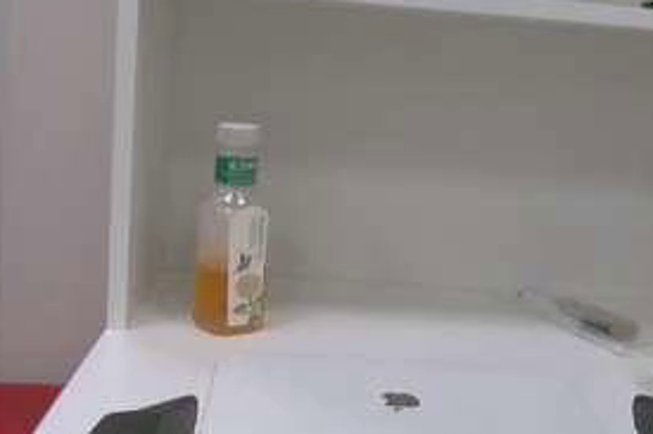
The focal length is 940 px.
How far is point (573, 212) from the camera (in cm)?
115.0
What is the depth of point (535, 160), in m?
1.135
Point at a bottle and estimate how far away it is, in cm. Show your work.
Pixel: (231, 221)
Endpoints: (228, 335), (234, 124)
Apparent size = sqrt((234 - 228)^2 + (335 - 124)^2) = 211 px
True size: about 20.3 cm
Depth = focal length * true size / apparent size = 940 * 20.3 / 211 = 90.4 cm
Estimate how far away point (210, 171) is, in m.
1.108
